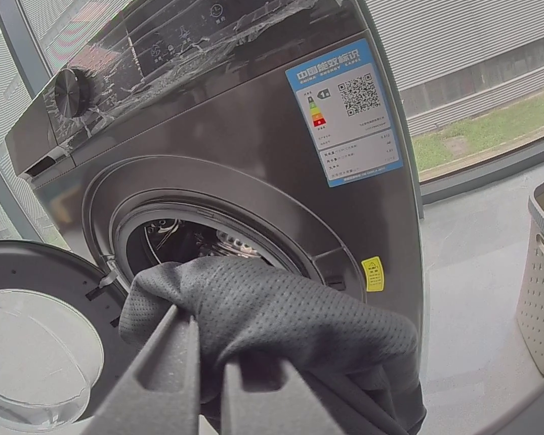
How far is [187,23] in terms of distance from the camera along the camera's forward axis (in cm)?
16.4

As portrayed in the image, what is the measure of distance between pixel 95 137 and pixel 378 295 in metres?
0.387

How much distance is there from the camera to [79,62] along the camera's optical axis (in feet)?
0.660

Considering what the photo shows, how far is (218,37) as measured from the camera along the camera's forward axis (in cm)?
16.6

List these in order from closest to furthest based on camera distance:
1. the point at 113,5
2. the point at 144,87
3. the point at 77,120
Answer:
1. the point at 144,87
2. the point at 77,120
3. the point at 113,5

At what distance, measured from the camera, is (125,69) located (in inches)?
7.67

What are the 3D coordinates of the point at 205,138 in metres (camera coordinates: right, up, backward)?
(-0.062, 0.073, -0.234)

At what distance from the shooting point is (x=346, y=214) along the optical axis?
0.258 metres

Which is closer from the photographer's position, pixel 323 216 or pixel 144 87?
pixel 144 87

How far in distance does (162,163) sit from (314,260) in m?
0.203

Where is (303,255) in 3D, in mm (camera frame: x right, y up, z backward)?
(36, -43, -312)

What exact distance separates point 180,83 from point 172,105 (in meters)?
0.027

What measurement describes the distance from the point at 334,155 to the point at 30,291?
511mm

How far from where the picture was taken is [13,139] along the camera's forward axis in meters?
0.300

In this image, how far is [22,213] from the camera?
1.863m

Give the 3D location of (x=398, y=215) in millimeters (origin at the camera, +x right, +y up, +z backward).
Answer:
(119, -2, -248)

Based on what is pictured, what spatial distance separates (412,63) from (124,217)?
1.006 metres

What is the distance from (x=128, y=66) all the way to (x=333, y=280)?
327 millimetres

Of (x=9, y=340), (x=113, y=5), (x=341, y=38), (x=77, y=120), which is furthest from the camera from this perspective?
(x=113, y=5)

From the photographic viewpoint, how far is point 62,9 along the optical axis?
29.24 inches

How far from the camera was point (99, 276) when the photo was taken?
0.423 meters

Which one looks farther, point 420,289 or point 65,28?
point 65,28

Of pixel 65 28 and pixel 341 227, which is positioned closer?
pixel 341 227
